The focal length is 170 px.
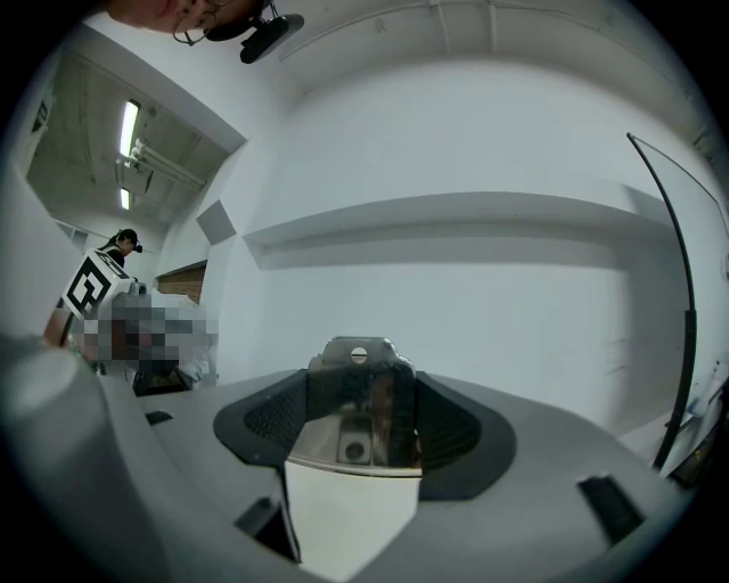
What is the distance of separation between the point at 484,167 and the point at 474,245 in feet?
0.807

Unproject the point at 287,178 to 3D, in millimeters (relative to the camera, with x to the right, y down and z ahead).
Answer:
(-390, -553, 728)

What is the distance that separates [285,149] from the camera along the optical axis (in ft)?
2.750

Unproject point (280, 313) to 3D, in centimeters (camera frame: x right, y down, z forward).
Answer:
(-41.8, 12.5, 79.0)

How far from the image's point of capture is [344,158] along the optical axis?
597mm

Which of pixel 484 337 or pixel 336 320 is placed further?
pixel 336 320

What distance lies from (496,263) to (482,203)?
195mm

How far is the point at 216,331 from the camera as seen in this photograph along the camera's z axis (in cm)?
69.1

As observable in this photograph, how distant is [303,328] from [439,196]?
2.339ft

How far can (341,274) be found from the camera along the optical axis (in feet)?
2.259

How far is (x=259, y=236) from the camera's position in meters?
0.795

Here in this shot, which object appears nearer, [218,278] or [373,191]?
[373,191]

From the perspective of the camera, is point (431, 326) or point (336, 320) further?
point (336, 320)

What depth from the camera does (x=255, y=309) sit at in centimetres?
87.8

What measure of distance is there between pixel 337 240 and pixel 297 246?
0.241 meters

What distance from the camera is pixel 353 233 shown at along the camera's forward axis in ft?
2.301

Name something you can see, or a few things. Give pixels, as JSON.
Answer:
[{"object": "metal clip", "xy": [352, 382]}]

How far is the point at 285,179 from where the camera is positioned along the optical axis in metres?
0.735
